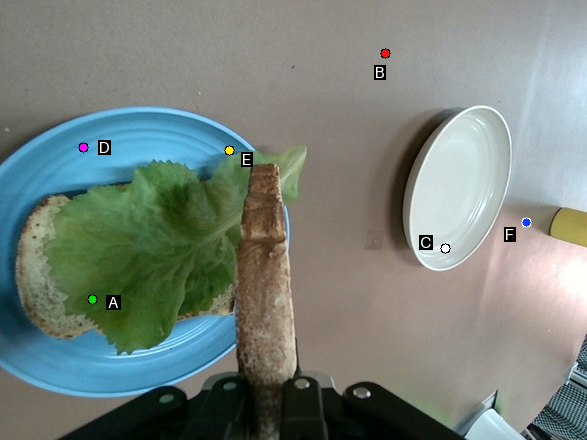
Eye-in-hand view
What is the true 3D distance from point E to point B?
17.9 centimetres

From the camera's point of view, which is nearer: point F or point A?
point A

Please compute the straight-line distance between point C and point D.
41.5 centimetres

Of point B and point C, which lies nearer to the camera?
point B

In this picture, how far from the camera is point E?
25.1 centimetres

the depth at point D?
20.2 centimetres

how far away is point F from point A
65.5 centimetres

